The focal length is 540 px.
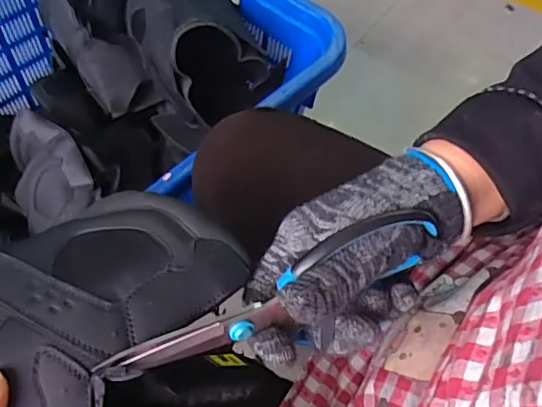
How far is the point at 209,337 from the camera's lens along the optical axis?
27.9 cm

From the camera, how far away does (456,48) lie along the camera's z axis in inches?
50.79

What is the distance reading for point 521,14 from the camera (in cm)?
135.5

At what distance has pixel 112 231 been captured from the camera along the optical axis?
313mm

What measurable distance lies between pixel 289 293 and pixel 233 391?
0.336ft

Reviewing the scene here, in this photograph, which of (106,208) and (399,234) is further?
(106,208)

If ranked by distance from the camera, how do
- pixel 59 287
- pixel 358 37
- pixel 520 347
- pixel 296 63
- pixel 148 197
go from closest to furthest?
pixel 520 347 < pixel 59 287 < pixel 148 197 < pixel 296 63 < pixel 358 37

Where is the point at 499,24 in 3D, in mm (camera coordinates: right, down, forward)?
(543, -427, 1338)

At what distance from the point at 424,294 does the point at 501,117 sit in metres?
0.141

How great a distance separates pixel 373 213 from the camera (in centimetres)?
28.6

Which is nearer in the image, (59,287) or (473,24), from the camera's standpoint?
(59,287)

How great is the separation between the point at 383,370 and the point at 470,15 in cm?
123.8

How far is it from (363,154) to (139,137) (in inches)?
16.17

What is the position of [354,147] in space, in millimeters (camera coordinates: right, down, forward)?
(75, -50, 496)

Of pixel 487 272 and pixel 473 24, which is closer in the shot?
pixel 487 272

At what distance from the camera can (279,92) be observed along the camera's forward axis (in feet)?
2.054

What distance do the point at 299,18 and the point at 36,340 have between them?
22.99 inches

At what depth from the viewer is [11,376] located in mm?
257

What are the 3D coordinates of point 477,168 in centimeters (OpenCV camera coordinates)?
(11.6, -1.9, 31.1)

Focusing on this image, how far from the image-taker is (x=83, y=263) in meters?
0.295

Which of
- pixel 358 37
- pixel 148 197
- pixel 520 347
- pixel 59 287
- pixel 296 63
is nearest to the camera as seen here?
pixel 520 347

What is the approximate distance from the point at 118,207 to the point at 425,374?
21.3 cm

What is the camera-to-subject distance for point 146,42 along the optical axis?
2.392 ft
